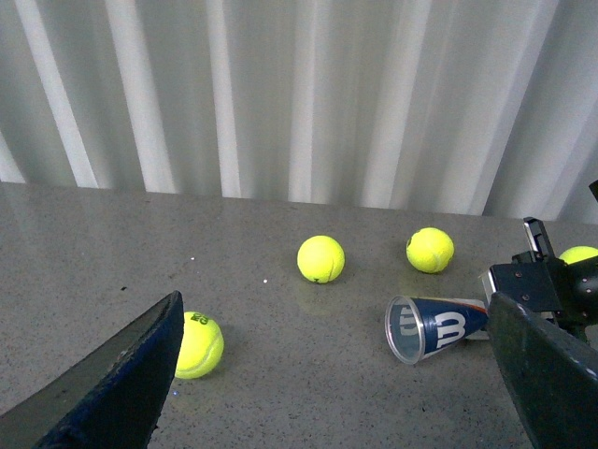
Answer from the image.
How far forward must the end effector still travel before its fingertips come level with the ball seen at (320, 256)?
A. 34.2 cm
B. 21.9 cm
A.

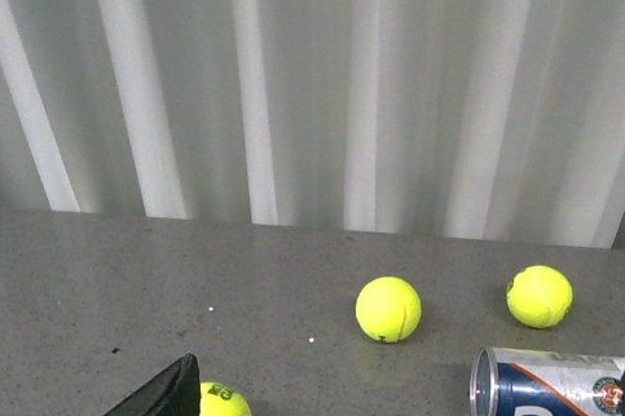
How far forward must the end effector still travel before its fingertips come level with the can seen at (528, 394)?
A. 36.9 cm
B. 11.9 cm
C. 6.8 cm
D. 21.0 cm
D.

